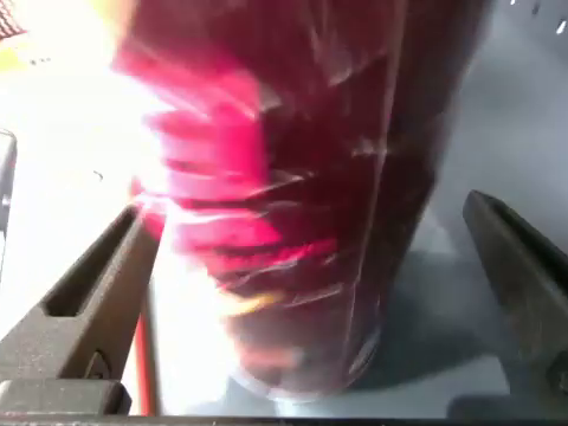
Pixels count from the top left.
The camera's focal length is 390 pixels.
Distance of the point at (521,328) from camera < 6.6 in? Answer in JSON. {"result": true}
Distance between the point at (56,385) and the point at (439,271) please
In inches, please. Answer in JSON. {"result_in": 6.3}
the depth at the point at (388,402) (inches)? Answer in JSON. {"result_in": 5.8}
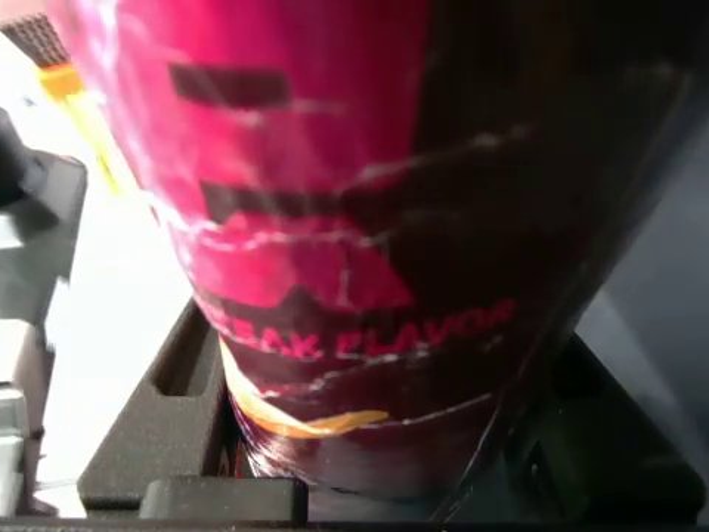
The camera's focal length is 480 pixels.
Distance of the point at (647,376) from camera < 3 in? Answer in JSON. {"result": false}
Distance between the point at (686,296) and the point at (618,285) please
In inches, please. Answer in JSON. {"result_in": 1.0}
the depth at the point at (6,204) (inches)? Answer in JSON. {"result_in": 15.2}
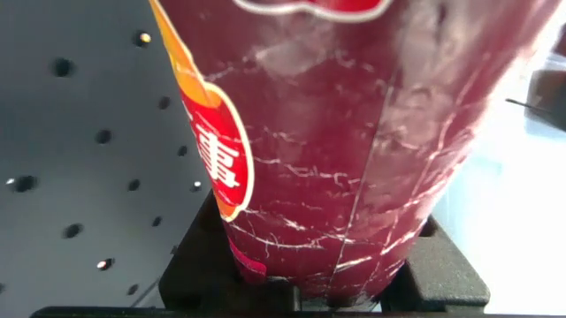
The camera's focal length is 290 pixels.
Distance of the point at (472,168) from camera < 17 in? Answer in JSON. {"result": true}
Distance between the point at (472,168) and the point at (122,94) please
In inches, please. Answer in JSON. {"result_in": 12.0}
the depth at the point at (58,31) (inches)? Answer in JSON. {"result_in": 2.7}
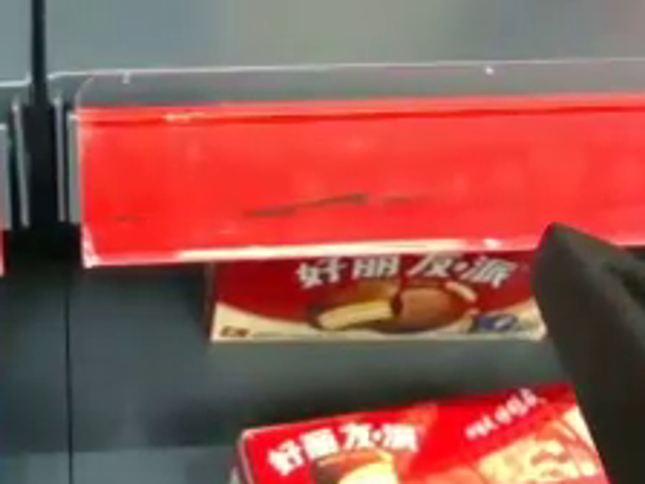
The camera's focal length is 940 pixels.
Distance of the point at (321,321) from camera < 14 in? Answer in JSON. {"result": false}
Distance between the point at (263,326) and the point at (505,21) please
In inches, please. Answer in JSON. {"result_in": 16.2}
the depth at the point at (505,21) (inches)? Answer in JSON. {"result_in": 9.8}
